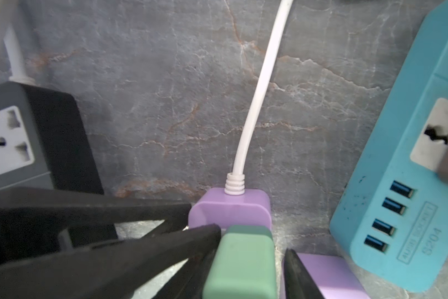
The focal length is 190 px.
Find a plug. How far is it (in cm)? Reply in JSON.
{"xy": [220, 209], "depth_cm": 10.7}
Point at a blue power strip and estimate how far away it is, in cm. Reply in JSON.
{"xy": [399, 219], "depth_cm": 10.1}
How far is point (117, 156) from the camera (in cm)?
14.2
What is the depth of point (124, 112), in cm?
13.9
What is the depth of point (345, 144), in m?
0.130
